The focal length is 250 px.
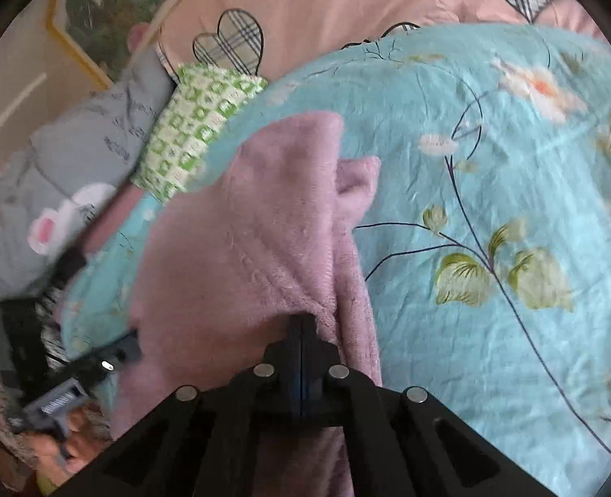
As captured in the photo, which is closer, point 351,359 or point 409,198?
point 351,359

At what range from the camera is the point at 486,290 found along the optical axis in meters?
0.100

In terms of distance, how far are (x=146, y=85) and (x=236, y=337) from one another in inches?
27.72

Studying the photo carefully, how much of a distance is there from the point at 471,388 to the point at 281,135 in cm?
20.8

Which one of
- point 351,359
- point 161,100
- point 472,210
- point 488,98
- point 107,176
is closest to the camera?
point 351,359

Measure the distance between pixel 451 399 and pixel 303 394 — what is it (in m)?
0.069

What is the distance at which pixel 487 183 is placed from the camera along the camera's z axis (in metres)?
0.129

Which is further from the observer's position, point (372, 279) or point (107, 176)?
point (107, 176)

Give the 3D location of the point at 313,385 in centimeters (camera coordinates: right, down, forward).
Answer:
(0.3, 4.5, 7.4)

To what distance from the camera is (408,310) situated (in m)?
0.118

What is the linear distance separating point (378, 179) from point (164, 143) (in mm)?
529

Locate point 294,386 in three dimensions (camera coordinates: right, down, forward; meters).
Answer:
(-0.004, 0.045, 0.073)

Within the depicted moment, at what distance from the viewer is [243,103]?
0.470 m

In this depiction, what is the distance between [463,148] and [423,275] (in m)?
0.112

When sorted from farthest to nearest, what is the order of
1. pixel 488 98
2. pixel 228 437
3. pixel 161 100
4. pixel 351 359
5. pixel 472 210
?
pixel 161 100 → pixel 488 98 → pixel 472 210 → pixel 351 359 → pixel 228 437

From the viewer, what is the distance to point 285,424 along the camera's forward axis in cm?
6.4

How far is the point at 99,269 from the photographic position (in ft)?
1.356

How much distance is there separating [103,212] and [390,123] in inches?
25.50

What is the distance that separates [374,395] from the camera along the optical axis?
0.211ft

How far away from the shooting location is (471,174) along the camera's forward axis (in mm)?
139

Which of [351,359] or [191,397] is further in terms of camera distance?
[351,359]

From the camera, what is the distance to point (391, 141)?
0.653 ft

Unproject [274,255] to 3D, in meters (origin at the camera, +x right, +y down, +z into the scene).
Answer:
(-0.017, 0.004, 0.138)
